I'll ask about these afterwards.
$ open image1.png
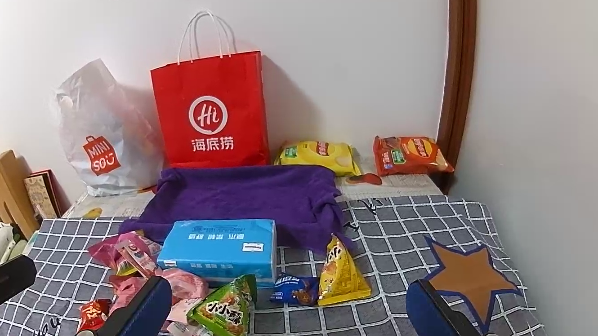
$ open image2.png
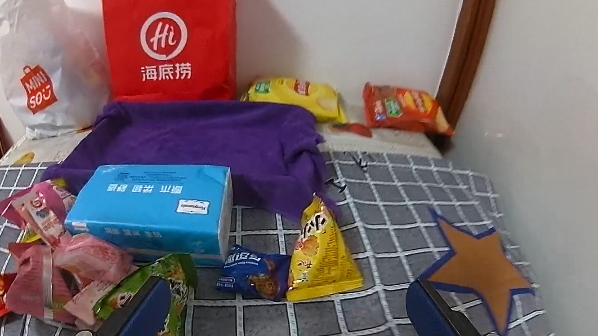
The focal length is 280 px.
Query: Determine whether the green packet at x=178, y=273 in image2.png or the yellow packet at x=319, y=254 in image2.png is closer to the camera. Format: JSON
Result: {"value": "green packet"}
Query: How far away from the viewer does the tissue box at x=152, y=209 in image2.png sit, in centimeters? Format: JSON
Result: {"value_cm": 21.4}
